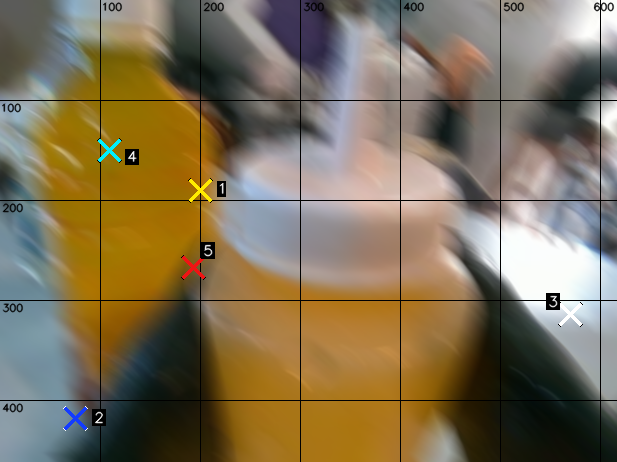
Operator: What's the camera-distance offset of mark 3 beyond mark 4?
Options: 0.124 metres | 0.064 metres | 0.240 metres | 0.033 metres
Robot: 0.240 metres
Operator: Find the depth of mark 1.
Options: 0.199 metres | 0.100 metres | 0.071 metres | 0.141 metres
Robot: 0.141 metres
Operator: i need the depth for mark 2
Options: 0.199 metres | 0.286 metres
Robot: 0.199 metres
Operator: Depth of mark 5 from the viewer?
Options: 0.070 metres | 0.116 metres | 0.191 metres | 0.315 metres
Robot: 0.070 metres
